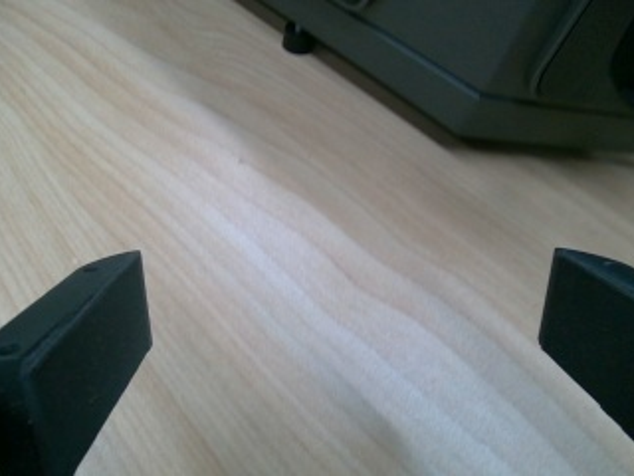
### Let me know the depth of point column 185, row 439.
12.8 cm

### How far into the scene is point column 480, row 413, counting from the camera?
14.8 cm

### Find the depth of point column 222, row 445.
12.9 cm

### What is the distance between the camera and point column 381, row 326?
16.1 cm

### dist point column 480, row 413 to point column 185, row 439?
9.8 cm

